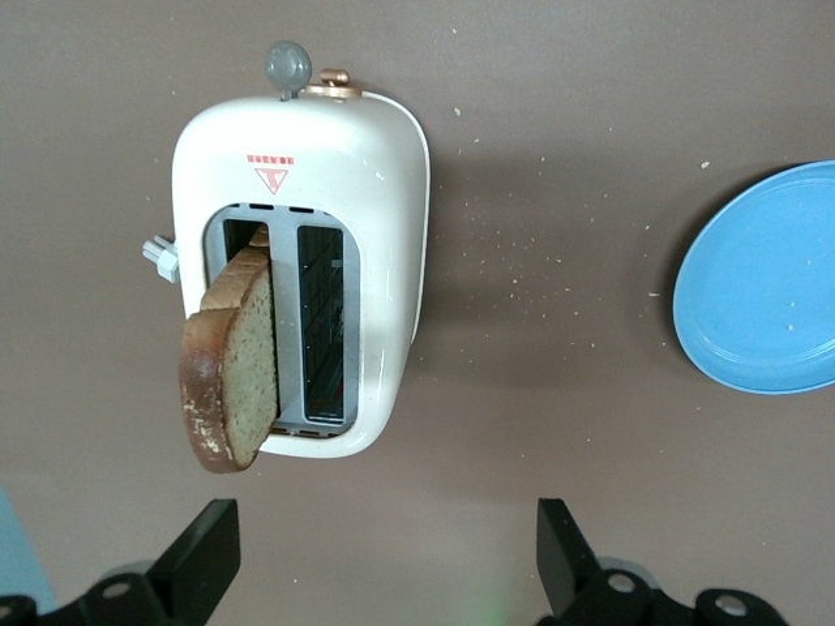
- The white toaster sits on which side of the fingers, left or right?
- left
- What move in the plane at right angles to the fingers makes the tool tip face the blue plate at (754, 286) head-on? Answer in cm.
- 28.8 centimeters to the right, 6.7 centimeters up
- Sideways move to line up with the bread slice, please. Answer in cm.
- 7.9 centimeters to the left
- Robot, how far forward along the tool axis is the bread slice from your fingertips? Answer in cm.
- ~7.2 centimeters
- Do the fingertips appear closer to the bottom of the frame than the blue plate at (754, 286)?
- yes
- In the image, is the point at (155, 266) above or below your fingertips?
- above
